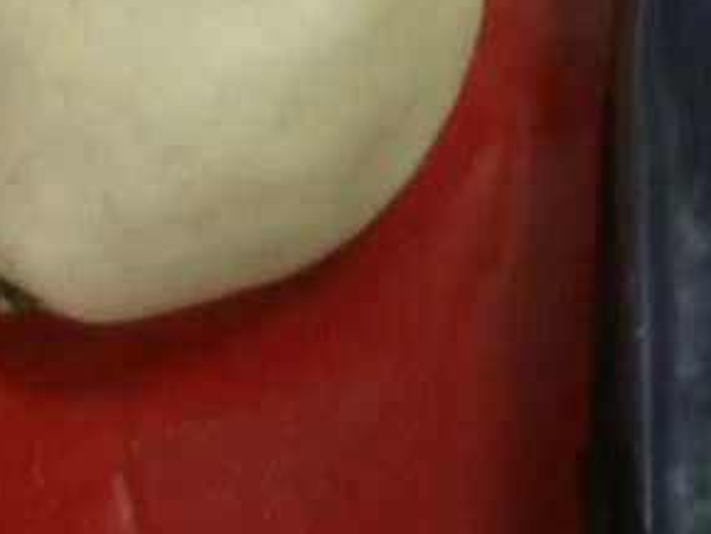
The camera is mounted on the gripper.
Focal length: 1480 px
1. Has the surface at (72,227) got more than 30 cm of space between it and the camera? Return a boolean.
False
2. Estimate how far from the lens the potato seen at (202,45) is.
Looks like 19.4 cm.
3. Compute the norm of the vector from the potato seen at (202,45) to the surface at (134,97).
Just about 1.1 cm.
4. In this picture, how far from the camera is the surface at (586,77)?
Close to 24.8 cm.
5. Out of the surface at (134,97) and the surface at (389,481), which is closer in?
That's the surface at (134,97).
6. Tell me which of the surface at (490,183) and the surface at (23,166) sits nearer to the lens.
Going with the surface at (23,166).
